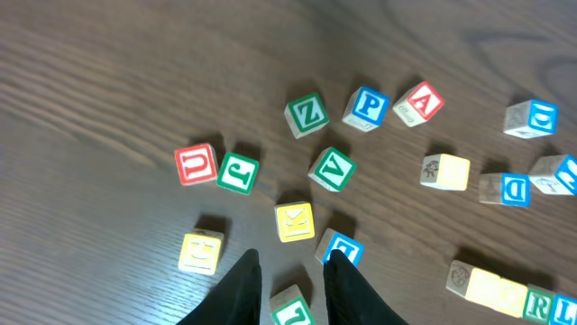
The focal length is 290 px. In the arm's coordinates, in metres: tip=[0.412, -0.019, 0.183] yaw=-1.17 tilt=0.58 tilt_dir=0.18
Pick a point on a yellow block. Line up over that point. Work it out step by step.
Yellow block: at (295, 224)
Spot straight below the gripper: (260, 219)
Gap right in the image ≈ 0.028 m
Gap up in the image ≈ -0.002 m
Image right, in the arm's axes = (cos(yaw), sin(yaw)) = (cos(-1.17), sin(-1.17)) = (0.390, -0.921)
Image up, in the arm's axes = (-sin(yaw), cos(yaw)) = (0.921, 0.390)
Move = gap right × image right + gap up × image up = 0.028 × (0.390, -0.921) + (-0.002) × (0.921, 0.390) = (0.009, -0.027) m
Target = tip + move = (0.412, -0.019) + (0.009, -0.027) = (0.421, -0.046) m
Distance to move = √(0.009² + (-0.027)²) = 0.028 m
Lined up before moving (within 0.02 m)? 0.028 ≥ 0.02, so no
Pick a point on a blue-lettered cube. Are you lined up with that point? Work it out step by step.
Blue-lettered cube: at (363, 116)
Spot straight below the gripper: (260, 219)
Gap right in the image ≈ 0.090 m
Gap up in the image ≈ 0.095 m
Image right, in the arm's axes = (cos(yaw), sin(yaw)) = (cos(-1.17), sin(-1.17)) = (0.390, -0.921)
Image up, in the arm's axes = (-sin(yaw), cos(yaw)) = (0.921, 0.390)
Move = gap right × image right + gap up × image up = 0.090 × (0.390, -0.921) + 0.095 × (0.921, 0.390) = (0.123, -0.046) m
Target = tip + move = (0.412, -0.019) + (0.123, -0.046) = (0.535, -0.065) m
Distance to move = √(0.123² + (-0.046)²) = 0.131 m
Lined up (within 0.02 m)? 0.131 ≥ 0.02, so no
